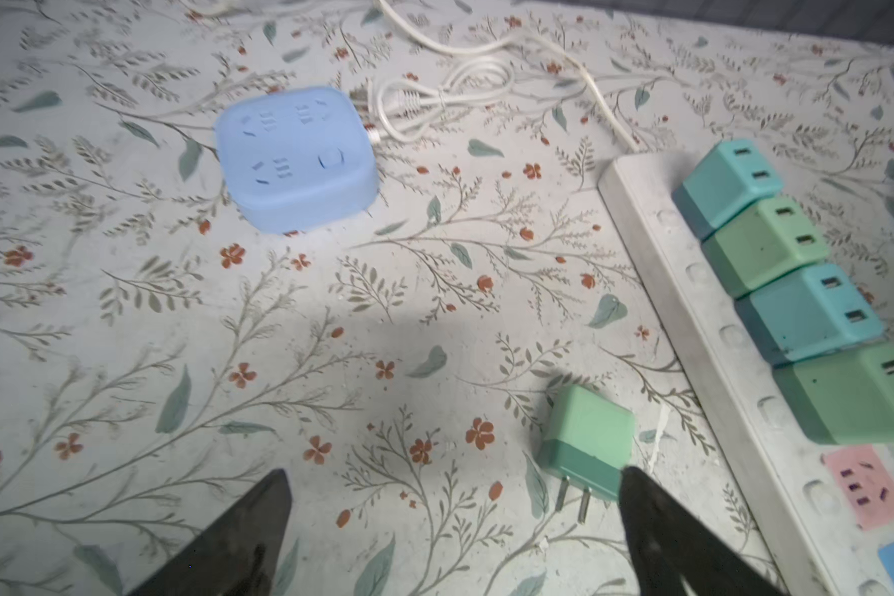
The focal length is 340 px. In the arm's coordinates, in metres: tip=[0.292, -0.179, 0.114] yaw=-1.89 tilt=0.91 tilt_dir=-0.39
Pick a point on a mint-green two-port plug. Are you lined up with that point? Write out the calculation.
Mint-green two-port plug: pixel (586, 448)
Going straight down, the gripper lands at: (434, 477)
Error right in the picture: about 0.079 m
Error up in the picture: about 0.012 m
Picture right, in the arm's axes = (cos(yaw), sin(yaw)) = (cos(-1.89), sin(-1.89)) = (-0.314, -0.949)
Picture up, in the arm's axes = (-sin(yaw), cos(yaw)) = (0.949, -0.314)
Move = error right * picture right + error up * picture up = 0.079 * (-0.314, -0.949) + 0.012 * (0.949, -0.314) = (-0.013, -0.079) m
Target = tip + move = (0.292, -0.179) + (-0.013, -0.079) = (0.279, -0.258) m
Length of the move = sqrt((-0.013)^2 + (-0.079)^2) = 0.080 m
Lined up (within 0.02 m)? 0.080 >= 0.02, so no
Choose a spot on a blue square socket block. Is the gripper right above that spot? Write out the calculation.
Blue square socket block: pixel (733, 177)
Going straight down, the gripper lands at: (434, 477)
Error right in the picture: about 0.175 m
Error up in the picture: about 0.150 m
Picture right, in the arm's axes = (cos(yaw), sin(yaw)) = (cos(-1.89), sin(-1.89)) = (-0.314, -0.949)
Picture up, in the arm's axes = (-sin(yaw), cos(yaw)) = (0.949, -0.314)
Move = error right * picture right + error up * picture up = 0.175 * (-0.314, -0.949) + 0.150 * (0.949, -0.314) = (0.087, -0.213) m
Target = tip + move = (0.292, -0.179) + (0.087, -0.213) = (0.379, -0.392) m
Length of the move = sqrt(0.087^2 + (-0.213)^2) = 0.230 m
Lined up (within 0.02 m)? 0.230 >= 0.02, so no
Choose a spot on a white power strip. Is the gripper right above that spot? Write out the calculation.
White power strip: pixel (823, 552)
Going straight down, the gripper lands at: (434, 477)
Error right in the picture: about 0.193 m
Error up in the picture: about -0.033 m
Picture right, in the arm's axes = (cos(yaw), sin(yaw)) = (cos(-1.89), sin(-1.89)) = (-0.314, -0.949)
Picture up, in the arm's axes = (-sin(yaw), cos(yaw)) = (0.949, -0.314)
Move = error right * picture right + error up * picture up = 0.193 * (-0.314, -0.949) + (-0.033) * (0.949, -0.314) = (-0.092, -0.173) m
Target = tip + move = (0.292, -0.179) + (-0.092, -0.173) = (0.200, -0.352) m
Length of the move = sqrt((-0.092)^2 + (-0.173)^2) = 0.196 m
Lined up (within 0.02 m)? 0.196 >= 0.02, so no
